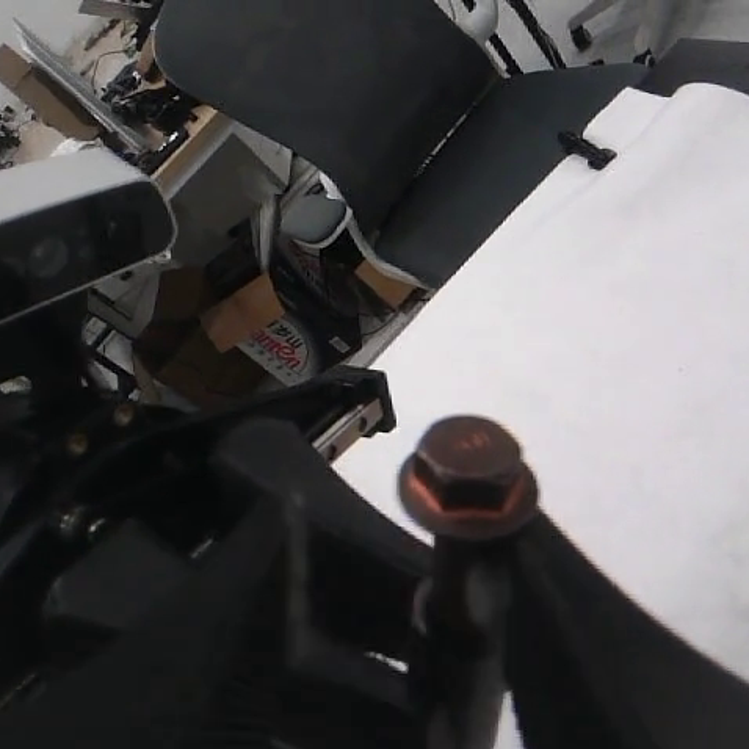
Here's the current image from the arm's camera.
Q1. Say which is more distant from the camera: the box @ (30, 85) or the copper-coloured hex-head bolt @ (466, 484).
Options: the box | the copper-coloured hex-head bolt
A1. the box

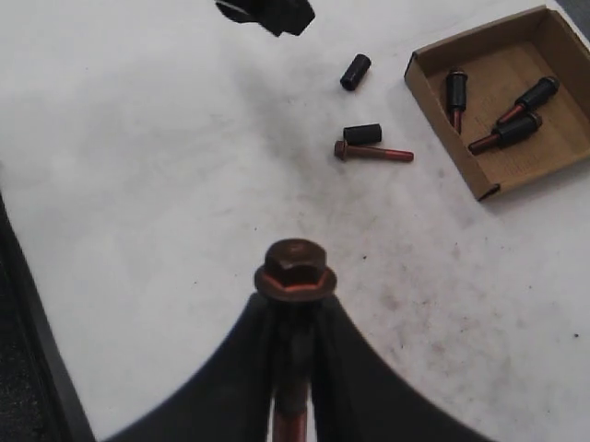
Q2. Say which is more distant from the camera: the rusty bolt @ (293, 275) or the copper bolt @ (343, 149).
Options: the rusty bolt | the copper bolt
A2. the copper bolt

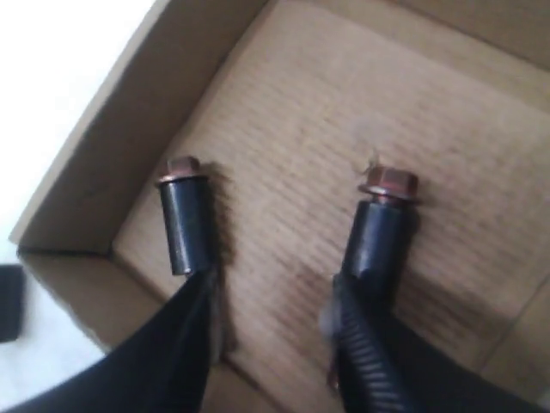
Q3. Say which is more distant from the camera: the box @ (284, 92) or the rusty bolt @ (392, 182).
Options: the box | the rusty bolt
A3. the box

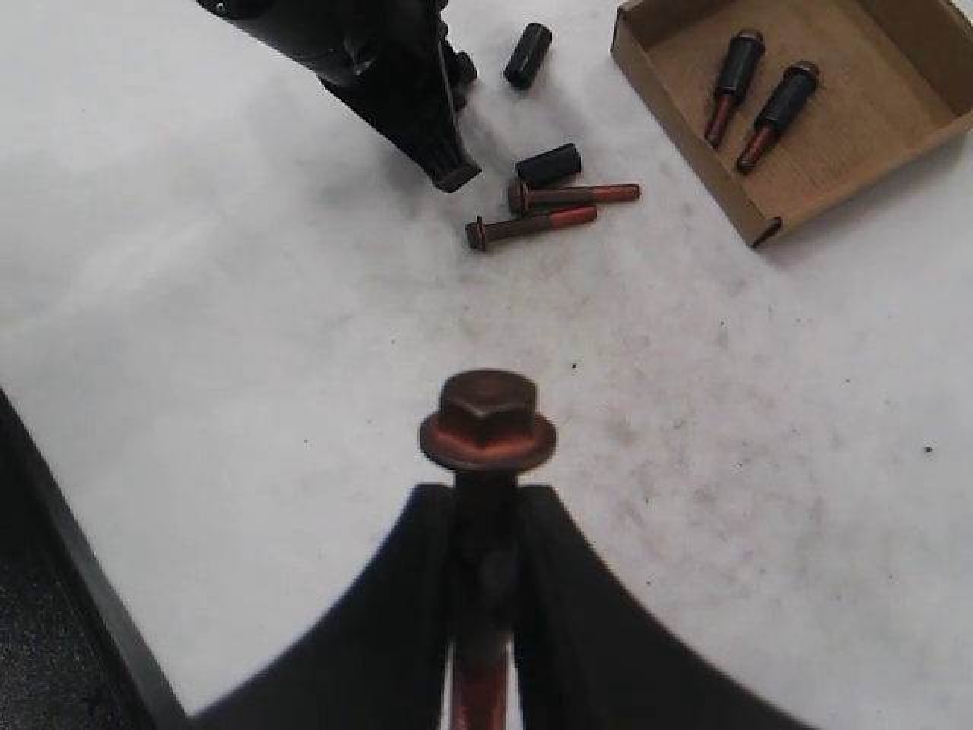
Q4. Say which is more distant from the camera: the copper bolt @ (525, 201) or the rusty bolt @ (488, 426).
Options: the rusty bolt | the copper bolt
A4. the copper bolt

